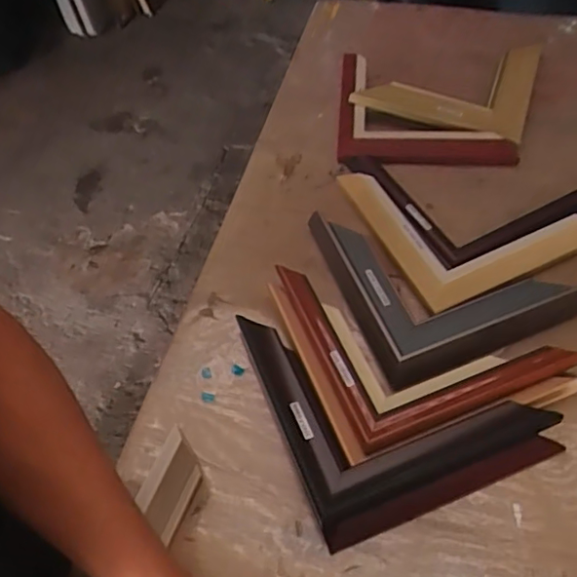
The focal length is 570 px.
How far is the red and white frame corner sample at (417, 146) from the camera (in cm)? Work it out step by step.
Edge pixels: (337, 142), (518, 148)
True span ~ 21.5 cm
Span in pixels = sqrt((518 - 337)**2 + (148 - 142)**2) = 181 px
Depth = focal length * true span / span in pixels = 570 * 21.5 / 181 = 67.7 cm
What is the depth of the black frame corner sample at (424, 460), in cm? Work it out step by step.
Edge pixels: (315, 519), (562, 416)
True span ~ 22.5 cm
Span in pixels = sqrt((562 - 315)**2 + (519 - 416)**2) = 268 px
Depth = focal length * true span / span in pixels = 570 * 22.5 / 268 = 47.9 cm
